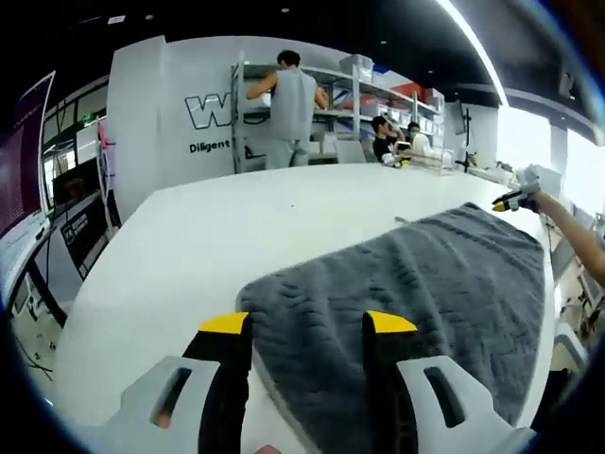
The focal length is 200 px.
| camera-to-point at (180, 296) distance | 20.0 centimeters |
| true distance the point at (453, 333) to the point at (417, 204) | 43.3 centimeters |
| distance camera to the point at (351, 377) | 11.3 centimeters |
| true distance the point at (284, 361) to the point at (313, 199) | 43.9 centimeters |
